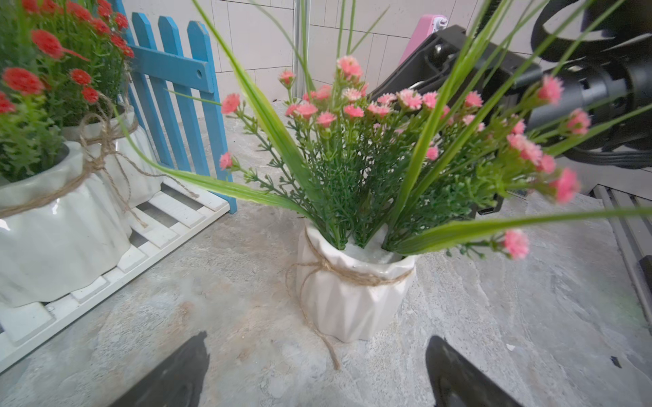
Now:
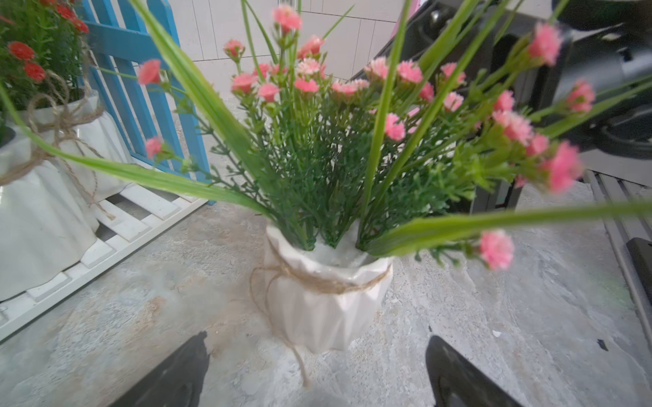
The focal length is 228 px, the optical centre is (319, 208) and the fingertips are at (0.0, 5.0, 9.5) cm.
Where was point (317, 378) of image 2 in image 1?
[338, 384]
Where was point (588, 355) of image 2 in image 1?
[602, 371]
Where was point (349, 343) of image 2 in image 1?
[368, 352]
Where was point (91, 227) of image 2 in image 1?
[126, 233]
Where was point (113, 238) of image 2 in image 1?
[145, 244]
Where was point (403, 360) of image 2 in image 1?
[420, 370]
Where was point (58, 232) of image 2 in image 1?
[101, 239]
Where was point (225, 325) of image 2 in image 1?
[250, 330]
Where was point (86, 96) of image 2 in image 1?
[125, 112]
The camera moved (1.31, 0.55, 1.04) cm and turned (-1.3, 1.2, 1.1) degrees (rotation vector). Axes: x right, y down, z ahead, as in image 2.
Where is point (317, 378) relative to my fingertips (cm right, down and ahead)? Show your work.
Match in image 1: (338, 384)
Lens distortion: small
Without the rotation = (338, 384) rotated by (1.3, -1.2, -1.1) degrees = (336, 375)
Parallax in x = 336 - 317 = 19 px
Pixels from centre = 336 - 319 = 17 px
Depth = (focal length × move right - pixels from centre × move ahead) / parallax = (228 × 1.31 - 17 × 1.04) / 19 = (298.68 - 17.68) / 19 = 281 / 19 = 14.8 cm
Right of the camera ≈ -0.2 cm
Down from the camera ≈ 10.3 cm
Offset = (right, down, depth) - fingertips = (-0.2, 10.3, 14.8) - (0.0, 5.0, 9.5) = (-0.2, 5.3, 5.3) cm
Between the fingers? no
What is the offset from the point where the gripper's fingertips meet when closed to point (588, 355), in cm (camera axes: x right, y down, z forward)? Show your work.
Match in image 1: (602, 371)
Lens distortion: small
Without the rotation = (602, 371) rotated by (1.3, -1.2, -1.1) degrees = (589, 354)
Parallax in x = 589 - 588 = 1 px, too small to triangulate
Depth by eye ≈ 16.8 cm
Right of the camera ≈ 19.9 cm
Down from the camera ≈ 10.1 cm
Offset = (right, down, depth) - fingertips = (19.9, 10.1, 16.8) - (0.0, 5.0, 9.5) = (19.9, 5.1, 7.3) cm
Between the fingers? no
